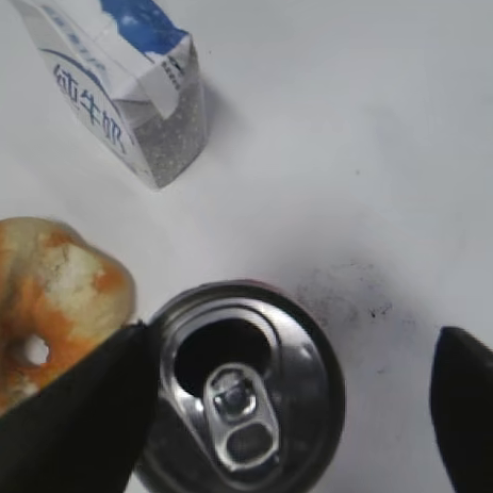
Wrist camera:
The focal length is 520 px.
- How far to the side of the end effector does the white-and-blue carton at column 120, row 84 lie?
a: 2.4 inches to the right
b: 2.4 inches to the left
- b
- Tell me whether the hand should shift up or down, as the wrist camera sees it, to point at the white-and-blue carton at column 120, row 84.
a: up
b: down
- a
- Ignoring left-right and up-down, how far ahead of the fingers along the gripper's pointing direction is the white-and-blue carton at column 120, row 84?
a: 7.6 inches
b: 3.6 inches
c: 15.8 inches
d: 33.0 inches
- b
